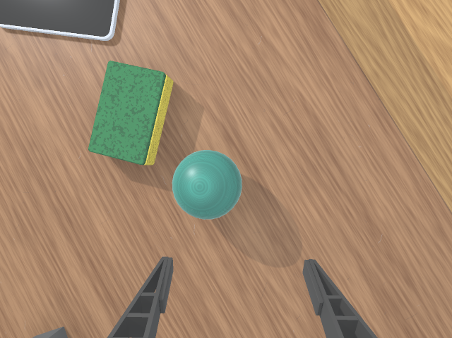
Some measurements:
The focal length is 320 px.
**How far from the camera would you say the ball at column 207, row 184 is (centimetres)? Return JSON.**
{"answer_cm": 27.2}

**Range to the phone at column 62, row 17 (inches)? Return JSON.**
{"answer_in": 13.9}

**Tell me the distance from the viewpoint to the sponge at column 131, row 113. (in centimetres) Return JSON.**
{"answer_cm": 31.9}

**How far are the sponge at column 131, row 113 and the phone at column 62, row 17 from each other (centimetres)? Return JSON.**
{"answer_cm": 14.8}

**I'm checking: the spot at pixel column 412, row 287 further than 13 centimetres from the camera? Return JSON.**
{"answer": true}

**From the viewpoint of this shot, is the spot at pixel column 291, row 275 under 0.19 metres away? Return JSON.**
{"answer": false}

